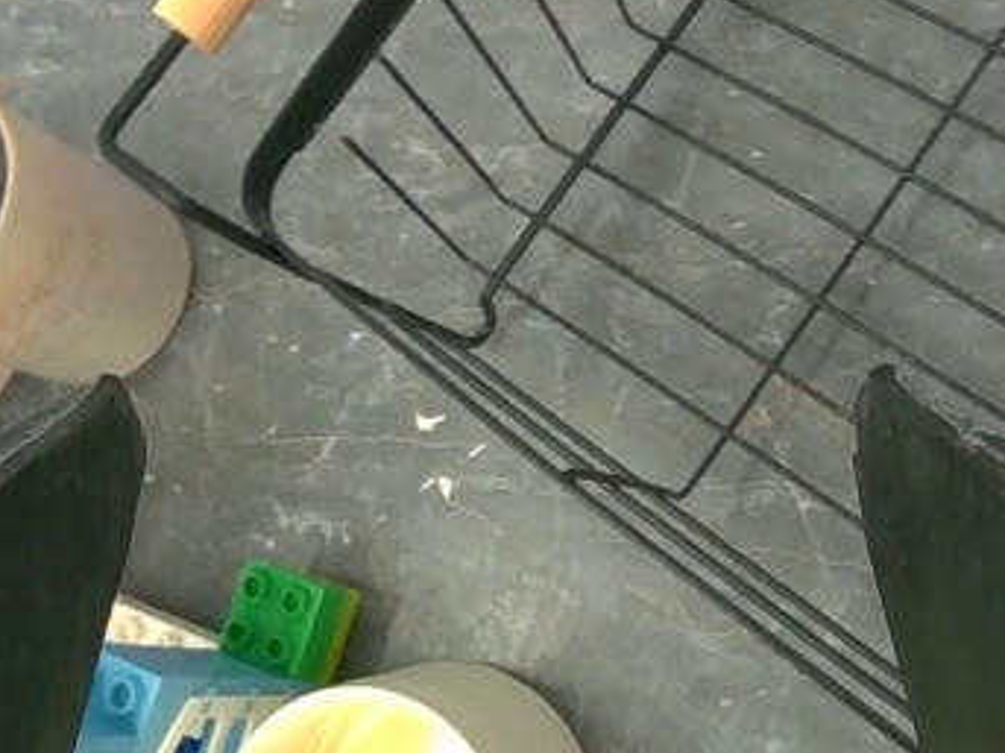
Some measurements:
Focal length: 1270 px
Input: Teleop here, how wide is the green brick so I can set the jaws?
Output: My estimate is 0.040 metres.
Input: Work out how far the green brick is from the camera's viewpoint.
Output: The green brick sits about 0.420 metres away.
